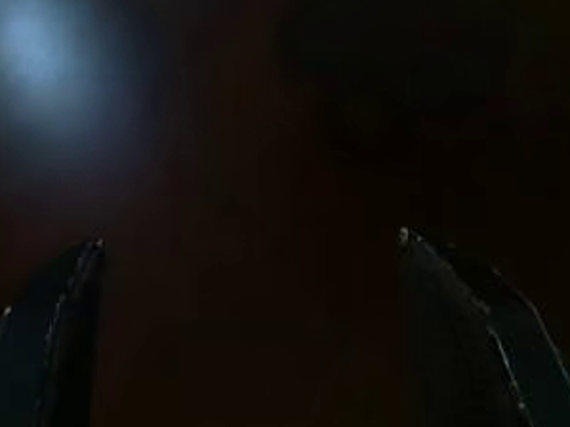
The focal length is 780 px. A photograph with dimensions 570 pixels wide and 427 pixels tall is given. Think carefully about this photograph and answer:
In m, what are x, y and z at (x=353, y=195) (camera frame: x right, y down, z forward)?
(0.020, -0.006, 0.242)

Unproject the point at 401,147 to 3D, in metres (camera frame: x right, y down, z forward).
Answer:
(0.036, -0.021, 0.252)

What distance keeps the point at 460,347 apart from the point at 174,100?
0.664ft

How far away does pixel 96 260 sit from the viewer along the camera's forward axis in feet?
0.326

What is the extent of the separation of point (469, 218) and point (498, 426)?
15.9 cm

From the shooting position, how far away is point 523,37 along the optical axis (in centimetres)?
27.5

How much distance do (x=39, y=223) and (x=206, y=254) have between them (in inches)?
2.34

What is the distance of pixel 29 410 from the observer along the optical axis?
0.234ft

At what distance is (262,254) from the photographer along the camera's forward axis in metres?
0.232

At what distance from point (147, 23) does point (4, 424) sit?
10.12 inches

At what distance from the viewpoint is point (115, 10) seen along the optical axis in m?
0.315

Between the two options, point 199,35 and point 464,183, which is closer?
point 464,183

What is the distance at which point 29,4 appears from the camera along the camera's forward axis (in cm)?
32.7

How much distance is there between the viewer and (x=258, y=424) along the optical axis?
0.657 ft

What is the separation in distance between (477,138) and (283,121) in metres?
0.062

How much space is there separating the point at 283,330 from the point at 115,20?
16.3 cm

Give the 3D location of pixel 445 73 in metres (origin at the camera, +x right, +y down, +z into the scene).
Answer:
(0.054, -0.048, 0.270)

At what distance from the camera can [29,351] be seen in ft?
0.254

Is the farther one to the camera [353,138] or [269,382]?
[353,138]

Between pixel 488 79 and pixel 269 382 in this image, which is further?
pixel 488 79

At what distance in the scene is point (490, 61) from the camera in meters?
0.271
